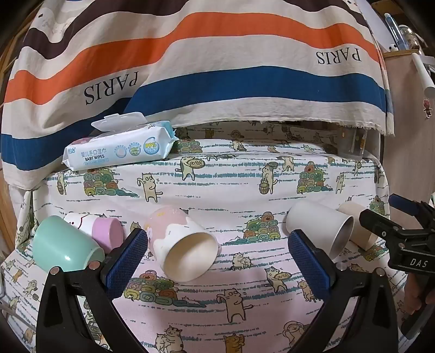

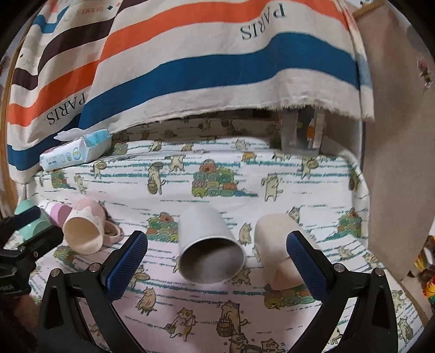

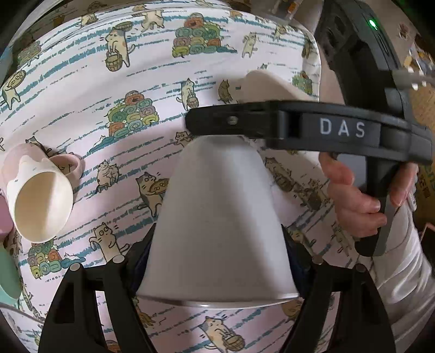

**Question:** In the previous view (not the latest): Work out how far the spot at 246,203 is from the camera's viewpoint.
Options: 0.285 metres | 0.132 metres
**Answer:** 0.285 metres

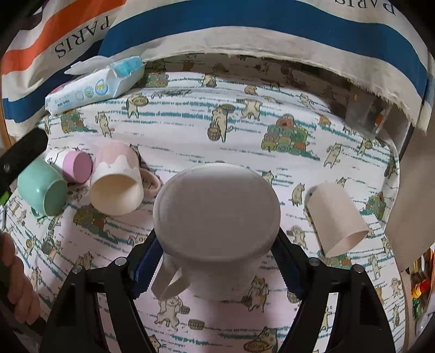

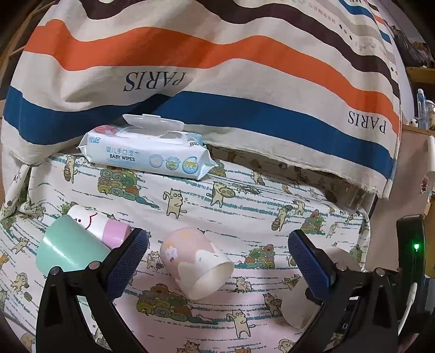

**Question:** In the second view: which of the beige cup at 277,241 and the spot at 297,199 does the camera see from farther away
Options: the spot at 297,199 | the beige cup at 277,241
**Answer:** the spot at 297,199

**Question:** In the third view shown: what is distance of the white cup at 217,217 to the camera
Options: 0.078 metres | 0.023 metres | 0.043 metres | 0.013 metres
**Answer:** 0.078 metres

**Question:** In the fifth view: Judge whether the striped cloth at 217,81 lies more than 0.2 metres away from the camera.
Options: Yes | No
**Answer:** Yes

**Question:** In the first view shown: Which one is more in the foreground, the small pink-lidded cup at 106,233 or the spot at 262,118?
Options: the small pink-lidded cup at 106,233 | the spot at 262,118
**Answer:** the small pink-lidded cup at 106,233

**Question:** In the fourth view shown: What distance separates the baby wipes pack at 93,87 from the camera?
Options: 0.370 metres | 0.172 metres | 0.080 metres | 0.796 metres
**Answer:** 0.172 metres

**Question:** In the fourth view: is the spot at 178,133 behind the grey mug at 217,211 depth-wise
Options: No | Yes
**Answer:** Yes

